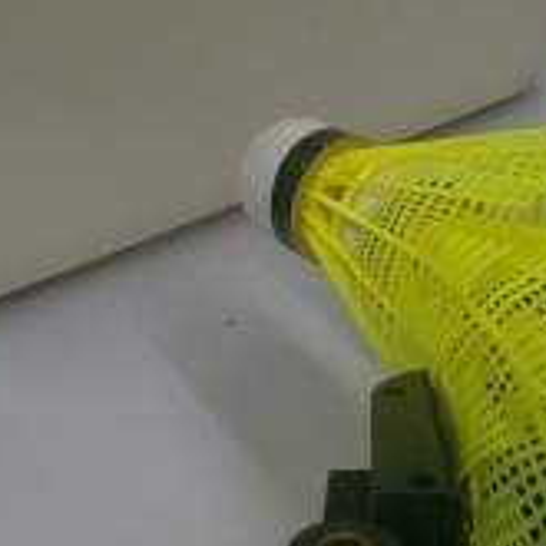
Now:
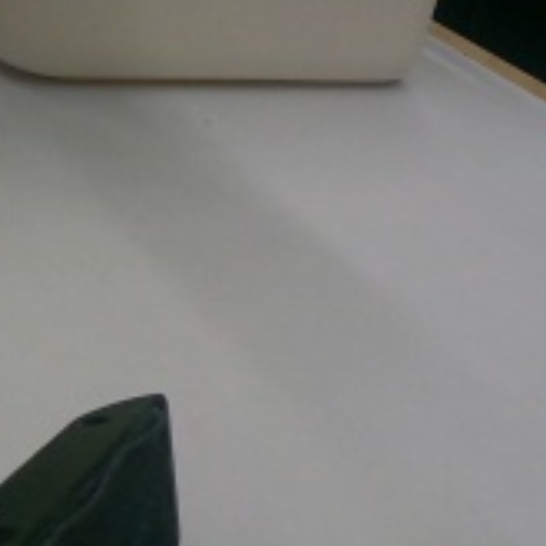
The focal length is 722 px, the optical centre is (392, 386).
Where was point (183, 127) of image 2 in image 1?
[189, 362]
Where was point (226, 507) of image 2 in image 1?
out of view
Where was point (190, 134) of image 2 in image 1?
[202, 378]
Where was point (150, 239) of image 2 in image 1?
out of view
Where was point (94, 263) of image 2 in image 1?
out of view
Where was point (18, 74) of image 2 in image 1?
out of view
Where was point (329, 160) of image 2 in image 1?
hidden
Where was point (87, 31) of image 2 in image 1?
out of view
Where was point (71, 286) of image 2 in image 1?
out of view
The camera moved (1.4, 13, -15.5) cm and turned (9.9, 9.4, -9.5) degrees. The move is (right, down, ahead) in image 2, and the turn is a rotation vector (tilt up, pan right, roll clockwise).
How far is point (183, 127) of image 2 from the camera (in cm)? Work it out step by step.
Match in image 1: (189, 362)
Lens distortion: small
Without the rotation = (189, 362) rotated by (-9.9, -9.4, 9.5) degrees = (49, 444)
Disparity in y = 444 - 127 = 317 px
Pixels from centre = 444 - 386 = 58 px
Depth = (focal length * move down - pixels from centre * move ahead) / disparity = (722 * 13 - 58 * (-15.5)) / 317 = (9386 - (-899)) / 317 = 10285 / 317 = 32.4 cm
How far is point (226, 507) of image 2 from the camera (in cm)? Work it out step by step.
Match in image 1: out of view, so can't triangulate
Estimated depth ≈ 17.5 cm
